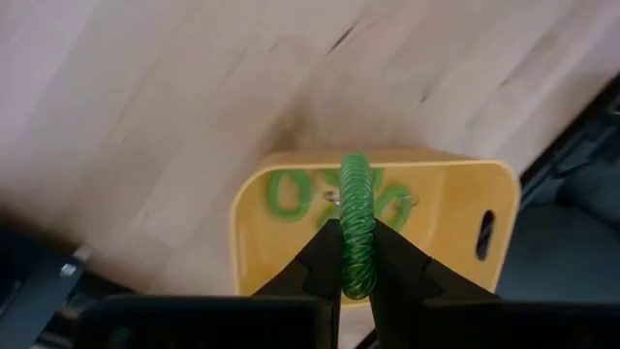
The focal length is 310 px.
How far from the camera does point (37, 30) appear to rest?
205 millimetres

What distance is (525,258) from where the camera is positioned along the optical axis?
363mm

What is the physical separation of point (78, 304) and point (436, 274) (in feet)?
0.997

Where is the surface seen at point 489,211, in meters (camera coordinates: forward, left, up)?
(0.255, -0.145, -0.028)

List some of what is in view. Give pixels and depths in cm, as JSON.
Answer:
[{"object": "light green spring keychain", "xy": [357, 195], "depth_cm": 9.6}]

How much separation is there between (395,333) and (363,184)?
44mm

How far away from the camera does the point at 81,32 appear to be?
0.688 ft

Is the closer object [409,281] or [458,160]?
[409,281]

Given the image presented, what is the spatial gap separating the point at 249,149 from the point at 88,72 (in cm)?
12.4

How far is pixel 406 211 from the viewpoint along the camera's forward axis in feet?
0.987

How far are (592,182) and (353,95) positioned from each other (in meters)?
0.262

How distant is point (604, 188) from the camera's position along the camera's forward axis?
12.34 inches

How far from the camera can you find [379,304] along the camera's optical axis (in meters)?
0.078

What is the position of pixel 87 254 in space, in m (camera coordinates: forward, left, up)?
(0.266, 0.193, -0.066)

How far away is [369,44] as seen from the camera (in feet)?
0.808

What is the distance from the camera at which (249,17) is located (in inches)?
8.85

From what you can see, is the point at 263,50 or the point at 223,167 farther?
the point at 223,167

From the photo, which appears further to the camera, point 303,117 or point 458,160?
point 303,117
